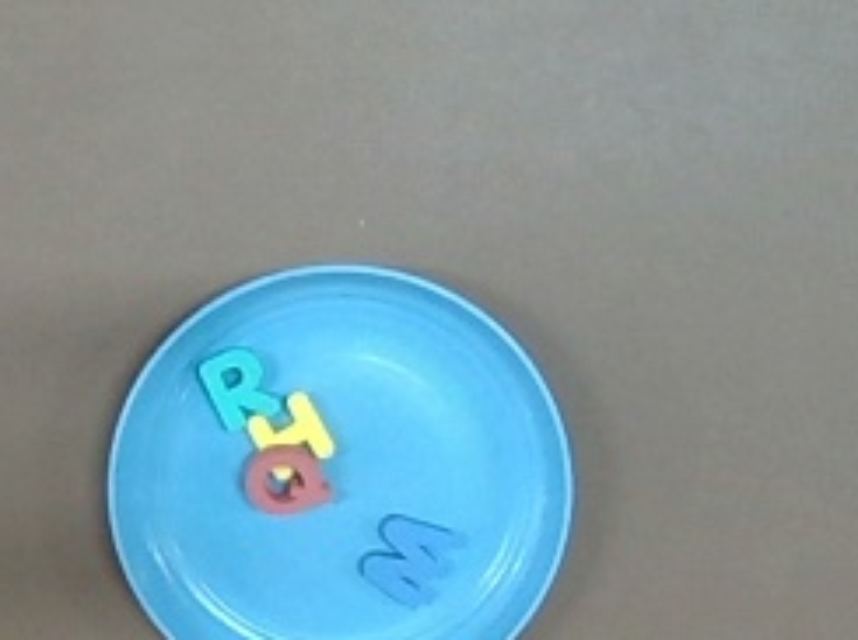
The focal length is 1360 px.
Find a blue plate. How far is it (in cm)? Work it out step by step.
Pixel: (344, 463)
Edges: (110, 489), (572, 489)
Size in pixels = 572 - 110 = 462 px
True size ≈ 19.8 cm
Distance = focal length · true size / size in pixels = 1360 · 19.8 / 462 = 58.3 cm
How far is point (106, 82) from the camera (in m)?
0.574
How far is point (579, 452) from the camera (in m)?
0.591
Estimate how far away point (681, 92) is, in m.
0.558
